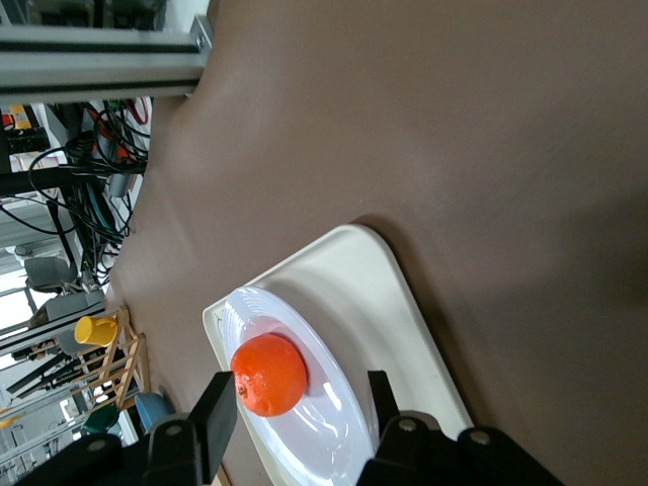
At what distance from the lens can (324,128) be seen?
27.2cm

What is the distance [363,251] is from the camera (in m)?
0.271

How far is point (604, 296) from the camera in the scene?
0.172 meters

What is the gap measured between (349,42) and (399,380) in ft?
0.753

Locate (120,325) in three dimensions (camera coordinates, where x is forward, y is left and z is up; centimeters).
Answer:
(100.2, 52.9, -20.8)

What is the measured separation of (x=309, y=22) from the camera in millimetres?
254

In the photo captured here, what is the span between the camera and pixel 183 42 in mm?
346

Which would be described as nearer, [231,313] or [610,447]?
[610,447]

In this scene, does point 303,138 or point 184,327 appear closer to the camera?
point 303,138

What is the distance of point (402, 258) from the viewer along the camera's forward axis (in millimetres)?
254

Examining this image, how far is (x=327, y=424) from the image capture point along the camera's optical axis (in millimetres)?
323

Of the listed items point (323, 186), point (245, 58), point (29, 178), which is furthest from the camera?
point (29, 178)

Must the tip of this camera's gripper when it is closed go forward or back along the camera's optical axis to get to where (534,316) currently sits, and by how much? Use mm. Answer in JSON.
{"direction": "forward", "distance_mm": 35}

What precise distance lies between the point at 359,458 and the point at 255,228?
0.221 m

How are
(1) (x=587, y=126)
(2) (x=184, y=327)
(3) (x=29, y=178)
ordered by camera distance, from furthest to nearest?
(3) (x=29, y=178), (2) (x=184, y=327), (1) (x=587, y=126)

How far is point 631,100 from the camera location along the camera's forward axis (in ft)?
0.478

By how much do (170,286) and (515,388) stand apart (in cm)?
57.5

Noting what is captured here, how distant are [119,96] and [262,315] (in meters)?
0.224

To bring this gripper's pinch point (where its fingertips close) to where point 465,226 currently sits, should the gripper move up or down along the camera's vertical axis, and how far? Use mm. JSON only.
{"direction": "up", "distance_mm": 70}

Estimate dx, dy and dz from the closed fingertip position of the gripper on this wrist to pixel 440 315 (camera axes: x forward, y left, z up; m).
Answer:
(0.081, -0.082, 0.016)

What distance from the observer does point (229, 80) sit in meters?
0.344

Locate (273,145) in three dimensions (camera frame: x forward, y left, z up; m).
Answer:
(0.322, 0.043, 0.082)

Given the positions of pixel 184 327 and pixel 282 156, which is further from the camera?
pixel 184 327

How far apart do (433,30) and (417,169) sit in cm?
7.1

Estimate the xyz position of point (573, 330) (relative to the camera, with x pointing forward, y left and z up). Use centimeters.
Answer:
(18.6, -11.8, -4.1)

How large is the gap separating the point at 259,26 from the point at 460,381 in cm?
28.8

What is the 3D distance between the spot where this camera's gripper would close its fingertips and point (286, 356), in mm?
142
